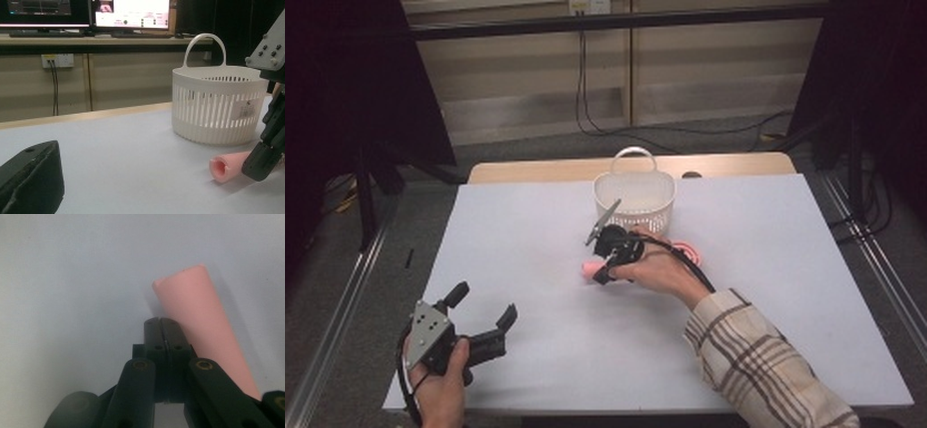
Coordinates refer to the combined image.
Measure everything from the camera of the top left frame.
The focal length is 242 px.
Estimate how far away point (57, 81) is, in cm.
140.4
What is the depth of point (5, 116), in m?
1.348
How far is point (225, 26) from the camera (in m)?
1.570
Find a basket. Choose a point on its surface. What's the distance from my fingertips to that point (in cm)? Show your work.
Where the fingertips would meet: pixel (173, 150), depth ≈ 11.4 cm
Basket: pixel (217, 106), depth ≈ 34.1 cm
Ahead = object depth - fingertip depth = 34.1 - 11.4 = 22.7 cm
Right of the fingertips ≈ 8.1 cm
Down from the fingertips ≈ -4.6 cm
Straight-line distance = √(ahead² + right² + down²) = √(22.7² + 8.1² + (-4.6)²) = 24.5 cm
